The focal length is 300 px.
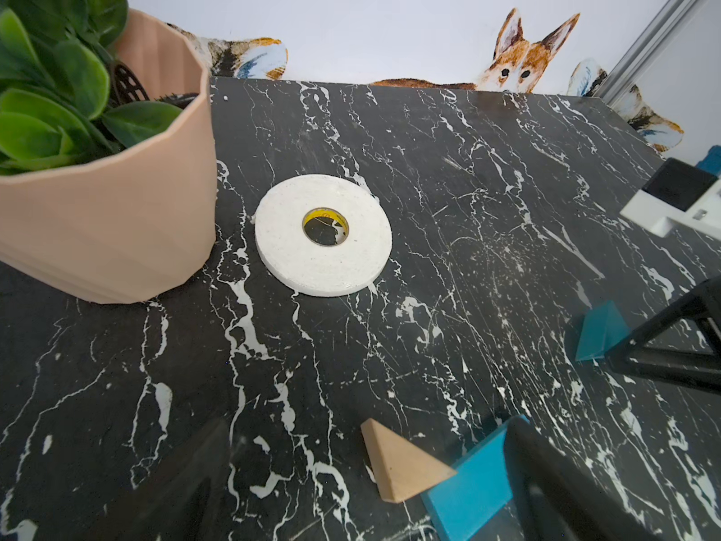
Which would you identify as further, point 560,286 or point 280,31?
point 280,31

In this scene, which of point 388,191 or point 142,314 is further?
point 388,191

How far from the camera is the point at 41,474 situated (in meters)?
0.16

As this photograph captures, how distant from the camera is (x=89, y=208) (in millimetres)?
128

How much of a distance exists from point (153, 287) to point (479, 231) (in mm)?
293

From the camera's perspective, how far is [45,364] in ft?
0.61

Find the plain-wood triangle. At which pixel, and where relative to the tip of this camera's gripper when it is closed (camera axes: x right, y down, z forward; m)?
(402, 463), offset (0.021, 0.052, 0.075)

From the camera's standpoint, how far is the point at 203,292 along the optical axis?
0.747ft

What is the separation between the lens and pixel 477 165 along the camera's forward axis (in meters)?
0.38

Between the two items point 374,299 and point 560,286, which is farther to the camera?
point 560,286

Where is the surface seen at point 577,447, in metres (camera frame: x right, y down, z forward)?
(0.163, 0.124, 0.225)

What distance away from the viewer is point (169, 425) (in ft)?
0.60

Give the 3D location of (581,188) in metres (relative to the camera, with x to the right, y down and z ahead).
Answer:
(0.306, -0.107, 0.406)

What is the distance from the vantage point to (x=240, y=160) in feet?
0.99

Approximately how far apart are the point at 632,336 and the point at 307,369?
0.24m

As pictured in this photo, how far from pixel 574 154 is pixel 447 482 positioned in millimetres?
476

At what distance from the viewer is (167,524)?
73mm

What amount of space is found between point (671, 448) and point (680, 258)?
0.25 meters
